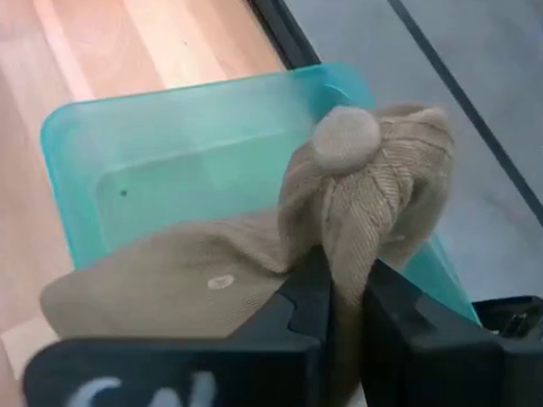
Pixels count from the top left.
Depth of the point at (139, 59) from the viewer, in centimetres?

27.7 cm

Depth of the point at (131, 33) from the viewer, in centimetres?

28.2 cm

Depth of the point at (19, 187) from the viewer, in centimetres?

22.9 cm

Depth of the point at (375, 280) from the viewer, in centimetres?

7.8 cm

